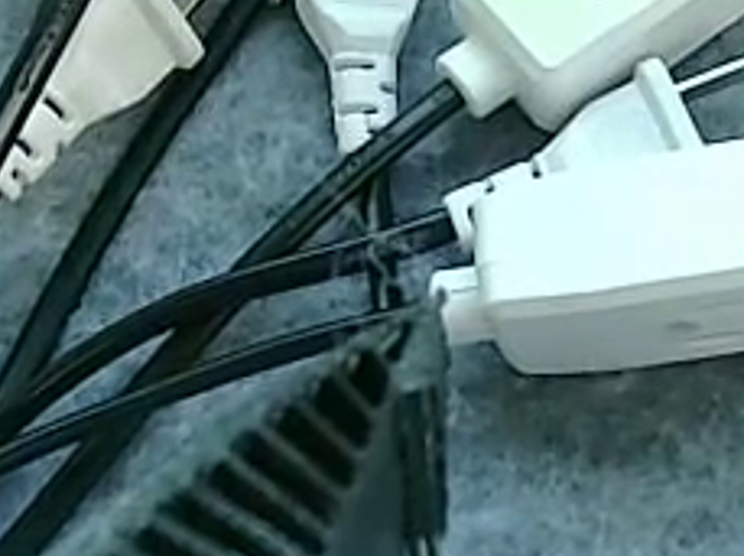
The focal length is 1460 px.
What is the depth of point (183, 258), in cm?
24.8
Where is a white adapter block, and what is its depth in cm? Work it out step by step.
Pixel: (719, 248)
Edge pixels: (627, 161), (662, 363)
Span in pixels = √((662 − 627)² + (363 − 161)²) = 205 px
Physical span ≈ 3.0 cm
Depth = focal length × physical span / span in pixels = 1460 × 3.0 / 205 = 21.4 cm
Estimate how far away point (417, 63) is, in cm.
25.4
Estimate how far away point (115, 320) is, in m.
0.242
